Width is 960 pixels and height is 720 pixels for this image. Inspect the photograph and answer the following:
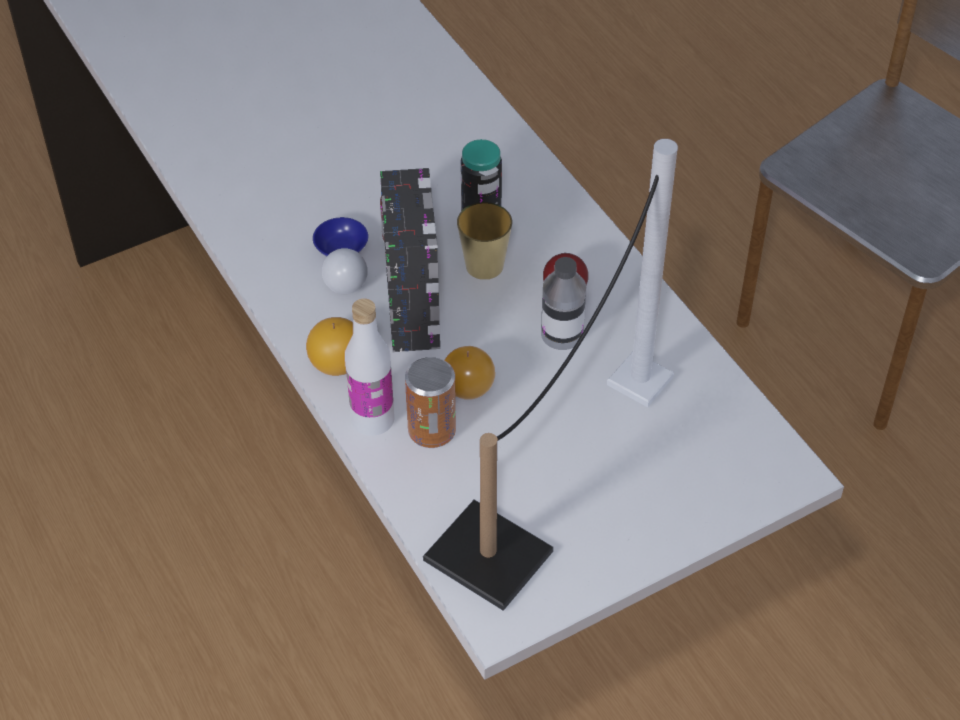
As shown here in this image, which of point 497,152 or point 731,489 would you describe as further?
point 497,152

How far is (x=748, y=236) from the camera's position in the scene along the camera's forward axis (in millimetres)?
3887

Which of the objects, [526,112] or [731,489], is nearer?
[731,489]

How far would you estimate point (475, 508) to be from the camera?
2245 millimetres

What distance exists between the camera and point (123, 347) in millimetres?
3680

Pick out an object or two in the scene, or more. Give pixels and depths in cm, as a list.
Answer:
- cup (484,238): 254.1 cm
- box (411,259): 229.2 cm

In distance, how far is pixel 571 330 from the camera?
94.85 inches

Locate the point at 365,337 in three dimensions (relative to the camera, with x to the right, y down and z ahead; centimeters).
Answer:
(-14.8, -2.9, 220.5)

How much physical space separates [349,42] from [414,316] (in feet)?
2.282

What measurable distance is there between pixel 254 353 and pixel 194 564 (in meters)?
0.541

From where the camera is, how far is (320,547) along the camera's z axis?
131.84 inches

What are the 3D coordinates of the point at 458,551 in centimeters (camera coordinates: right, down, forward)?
(-2.8, 24.7, 220.2)

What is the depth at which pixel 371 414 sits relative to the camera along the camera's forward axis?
7.563 feet

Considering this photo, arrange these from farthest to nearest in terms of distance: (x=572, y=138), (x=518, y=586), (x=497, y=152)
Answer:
(x=572, y=138) > (x=497, y=152) > (x=518, y=586)

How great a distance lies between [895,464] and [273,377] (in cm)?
130.3

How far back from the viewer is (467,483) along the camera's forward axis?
7.511 feet

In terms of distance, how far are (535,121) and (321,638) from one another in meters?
1.498

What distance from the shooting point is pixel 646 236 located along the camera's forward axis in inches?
85.33
